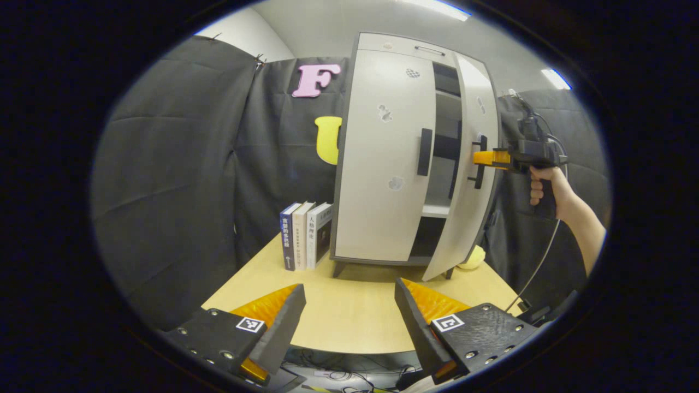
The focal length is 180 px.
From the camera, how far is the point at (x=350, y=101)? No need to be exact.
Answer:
From where the picture was taken, the point at (x=350, y=101) is about 448 mm away.
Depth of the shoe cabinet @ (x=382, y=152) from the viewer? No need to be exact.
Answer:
Relative to the camera, the shoe cabinet @ (x=382, y=152) sits at a depth of 496 mm.
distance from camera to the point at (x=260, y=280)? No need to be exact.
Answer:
Seen from the camera, the point at (x=260, y=280) lies at a depth of 560 mm.
